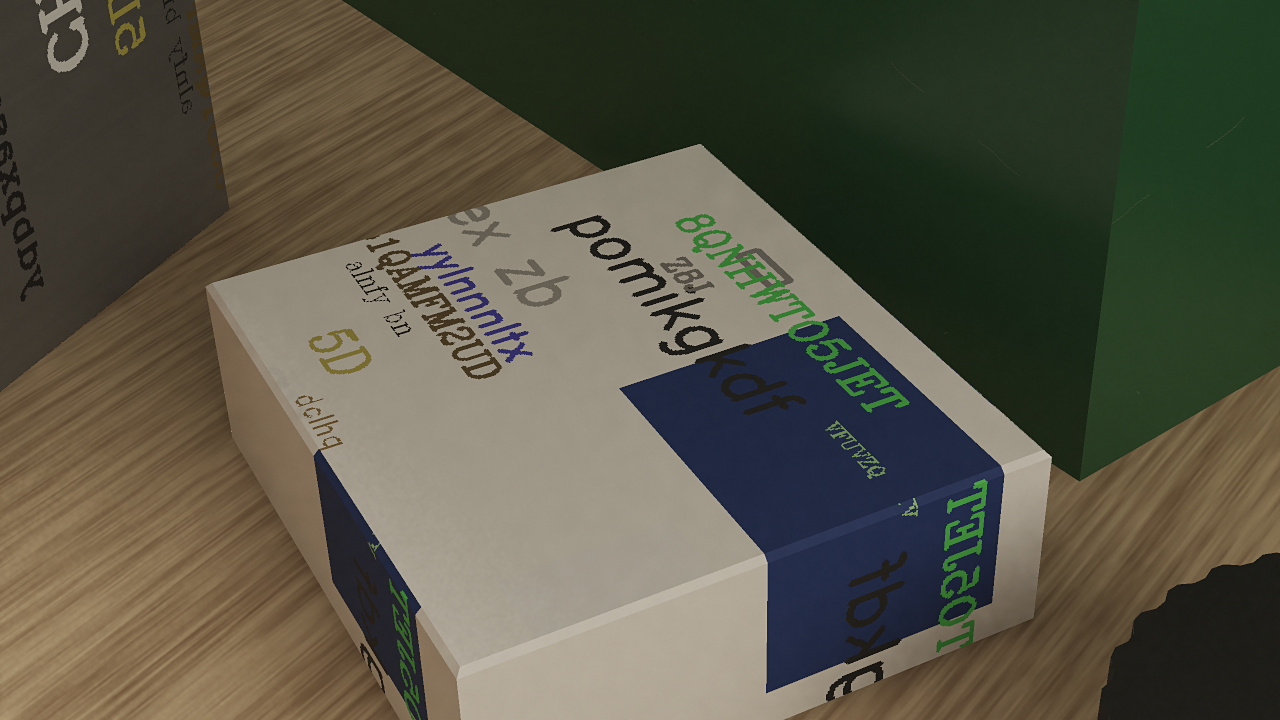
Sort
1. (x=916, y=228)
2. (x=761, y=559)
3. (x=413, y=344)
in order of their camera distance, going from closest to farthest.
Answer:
1. (x=761, y=559)
2. (x=413, y=344)
3. (x=916, y=228)

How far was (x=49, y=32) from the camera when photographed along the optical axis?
292 mm

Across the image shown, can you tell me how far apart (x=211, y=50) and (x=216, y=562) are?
0.150 meters

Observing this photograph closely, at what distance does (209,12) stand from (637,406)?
7.48 inches

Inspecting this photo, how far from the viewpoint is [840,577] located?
0.771ft

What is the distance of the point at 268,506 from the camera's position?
280 mm

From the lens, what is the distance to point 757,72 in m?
0.304

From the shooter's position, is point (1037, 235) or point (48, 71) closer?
point (1037, 235)

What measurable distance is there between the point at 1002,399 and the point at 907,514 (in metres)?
0.056

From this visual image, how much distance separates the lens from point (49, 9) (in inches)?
11.45

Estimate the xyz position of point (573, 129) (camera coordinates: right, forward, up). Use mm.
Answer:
(-11, 353, 39)

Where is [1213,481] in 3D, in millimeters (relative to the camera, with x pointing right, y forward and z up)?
(77, 279, -16)

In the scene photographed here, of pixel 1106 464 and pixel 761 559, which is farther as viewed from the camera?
pixel 1106 464

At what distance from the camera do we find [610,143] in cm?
34.5

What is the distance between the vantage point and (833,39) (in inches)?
11.27

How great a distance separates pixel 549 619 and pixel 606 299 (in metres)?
0.061

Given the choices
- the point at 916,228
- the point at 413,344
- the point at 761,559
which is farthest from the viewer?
the point at 916,228

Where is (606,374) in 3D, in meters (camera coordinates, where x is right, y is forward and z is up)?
(-0.004, 0.256, -0.002)

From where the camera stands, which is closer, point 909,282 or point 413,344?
point 413,344

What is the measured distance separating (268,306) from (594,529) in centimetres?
6.4

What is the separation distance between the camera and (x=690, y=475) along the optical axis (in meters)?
0.240

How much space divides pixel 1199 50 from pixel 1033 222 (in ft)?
0.102

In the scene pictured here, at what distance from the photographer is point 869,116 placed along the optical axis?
286mm
